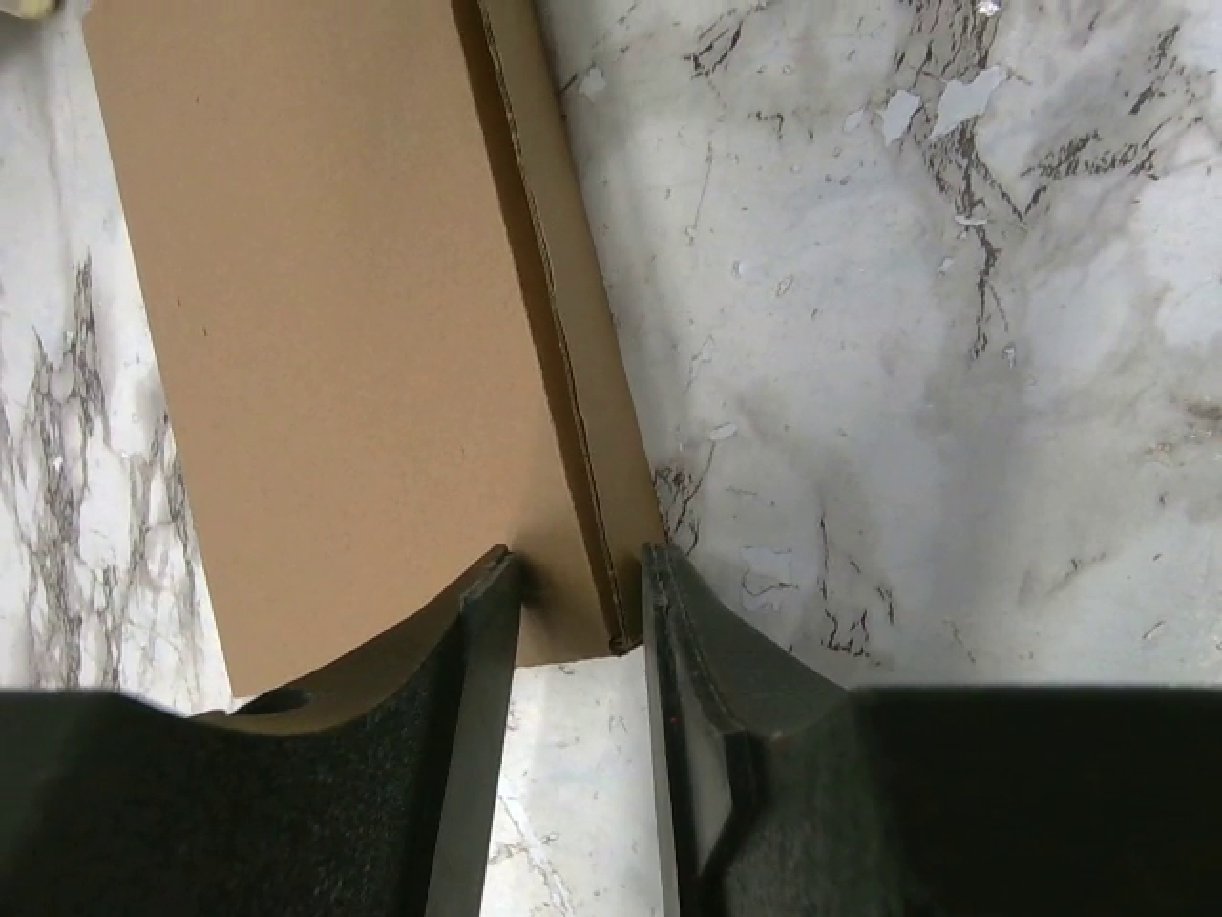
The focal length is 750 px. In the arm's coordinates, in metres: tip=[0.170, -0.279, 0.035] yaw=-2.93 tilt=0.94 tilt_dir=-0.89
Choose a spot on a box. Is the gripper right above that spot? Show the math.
Box: pixel (396, 390)
Spot straight below the gripper: (581, 561)
Error right in the picture ≈ -0.042 m
Error up in the picture ≈ 0.035 m
Picture right, in the arm's axes = (cos(yaw), sin(yaw)) = (cos(-2.93), sin(-2.93)) = (-0.978, -0.210)
Picture up, in the arm's axes = (-sin(yaw), cos(yaw)) = (0.210, -0.978)
Move = error right × picture right + error up × picture up = -0.042 × (-0.978, -0.210) + 0.035 × (0.210, -0.978) = (0.048, -0.025) m
Target = tip + move = (0.170, -0.279) + (0.048, -0.025) = (0.218, -0.304) m
Distance to move = √(0.048² + (-0.025)²) = 0.054 m
Lined up (within 0.02 m)? 0.054 ≥ 0.02, so no
